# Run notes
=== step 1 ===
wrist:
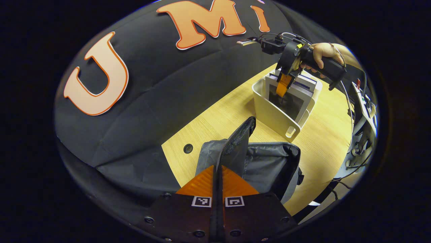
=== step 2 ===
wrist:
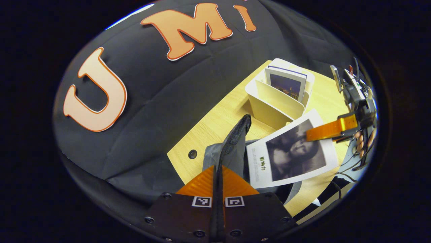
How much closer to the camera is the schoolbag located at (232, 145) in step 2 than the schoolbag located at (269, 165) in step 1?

0.191 m

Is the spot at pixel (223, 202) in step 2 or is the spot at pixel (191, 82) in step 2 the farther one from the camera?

The spot at pixel (191, 82) in step 2

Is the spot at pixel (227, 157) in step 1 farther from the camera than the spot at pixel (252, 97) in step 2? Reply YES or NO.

NO

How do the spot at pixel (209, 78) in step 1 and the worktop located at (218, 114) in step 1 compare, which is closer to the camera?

The spot at pixel (209, 78) in step 1

